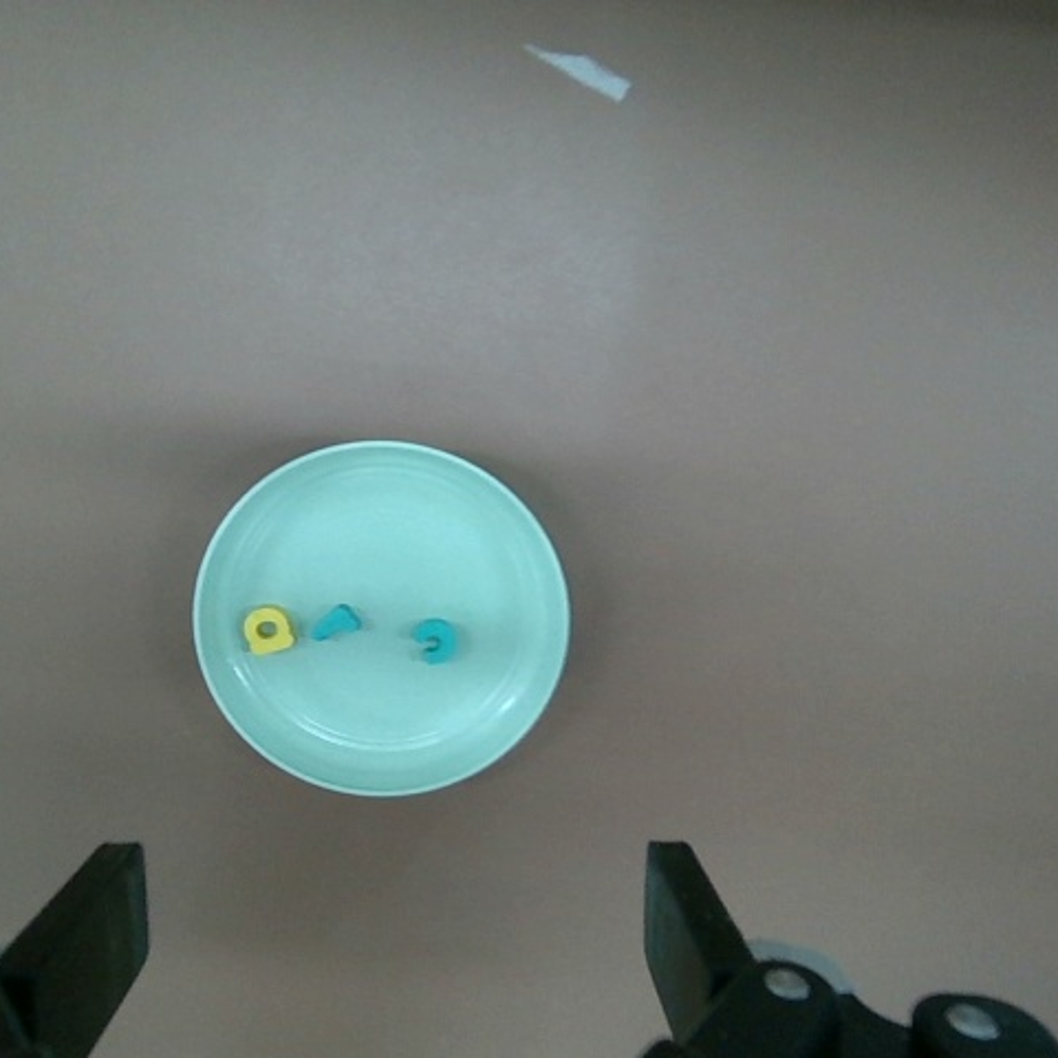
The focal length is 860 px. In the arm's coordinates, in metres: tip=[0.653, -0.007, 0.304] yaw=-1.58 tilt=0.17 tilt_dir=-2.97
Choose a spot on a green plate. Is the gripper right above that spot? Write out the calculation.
Green plate: pixel (397, 530)
Going straight down, the gripper lands at: (415, 513)
Gap right in the picture ≈ -0.010 m
Gap up in the picture ≈ -0.009 m
Picture right, in the arm's axes = (cos(yaw), sin(yaw)) = (cos(-1.58), sin(-1.58)) = (-0.009, -1.000)
Picture up, in the arm's axes = (-sin(yaw), cos(yaw)) = (1.000, -0.009)
Move = gap right · picture right + gap up · picture up = -0.010 · (-0.009, -1.000) + (-0.009) · (1.000, -0.009) = (-0.009, 0.010) m
Goal = tip + move = (0.653, -0.007) + (-0.009, 0.010) = (0.644, 0.003) m
Distance to move = √((-0.009)² + 0.010²) = 0.013 m
Lined up (within 0.02 m)? 0.013 < 0.02, so yes
